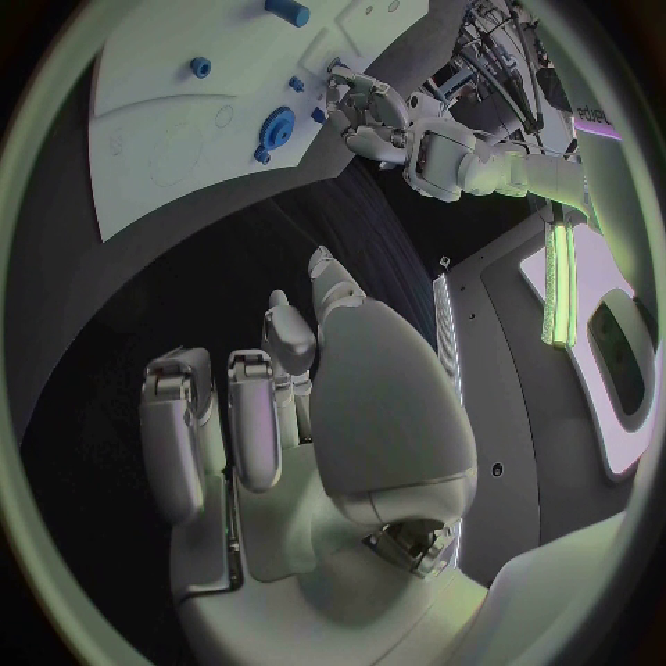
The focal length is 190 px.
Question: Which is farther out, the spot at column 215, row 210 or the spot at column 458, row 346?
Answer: The spot at column 458, row 346.

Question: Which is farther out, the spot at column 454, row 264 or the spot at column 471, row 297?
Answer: The spot at column 454, row 264.

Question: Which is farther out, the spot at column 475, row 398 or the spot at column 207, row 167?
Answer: The spot at column 475, row 398.

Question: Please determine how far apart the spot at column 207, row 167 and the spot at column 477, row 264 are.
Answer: About 9.3 feet.

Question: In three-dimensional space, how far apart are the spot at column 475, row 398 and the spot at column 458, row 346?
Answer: About 1.7 feet.

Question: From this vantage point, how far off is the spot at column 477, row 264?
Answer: About 6.4 feet.

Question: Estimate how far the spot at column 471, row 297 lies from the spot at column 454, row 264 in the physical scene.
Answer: About 2.6 feet.

